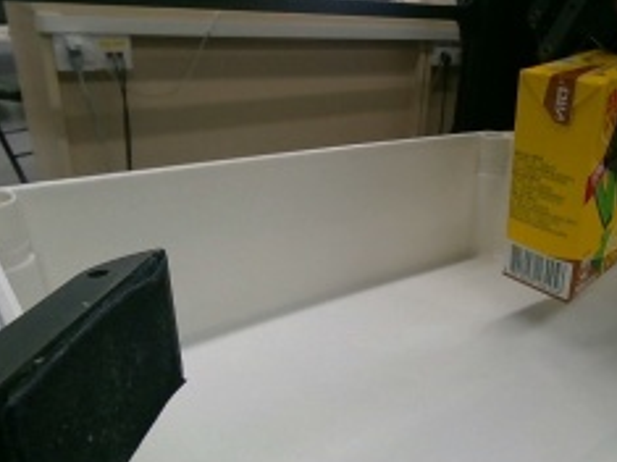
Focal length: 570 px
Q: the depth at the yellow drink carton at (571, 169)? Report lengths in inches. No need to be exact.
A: 9 in
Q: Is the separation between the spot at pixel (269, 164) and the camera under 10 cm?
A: nope
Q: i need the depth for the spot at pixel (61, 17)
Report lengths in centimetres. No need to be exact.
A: 142 cm
